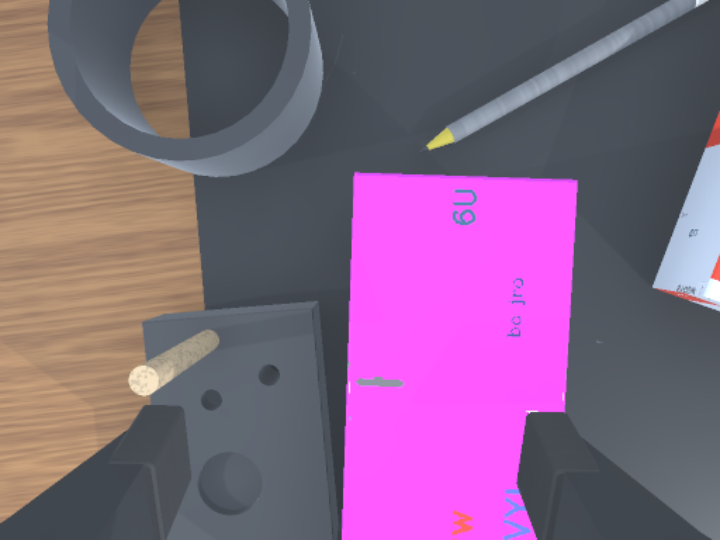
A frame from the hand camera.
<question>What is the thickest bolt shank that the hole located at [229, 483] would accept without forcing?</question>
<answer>Approx. 2.6 cm</answer>
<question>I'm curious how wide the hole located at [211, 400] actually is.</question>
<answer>Approx. 0.9 cm</answer>
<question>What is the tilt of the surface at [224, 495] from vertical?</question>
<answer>Approx. 90°</answer>
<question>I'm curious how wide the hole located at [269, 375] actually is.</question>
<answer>Approx. 0.9 cm</answer>
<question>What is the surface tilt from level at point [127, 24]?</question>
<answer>Approx. 90°</answer>
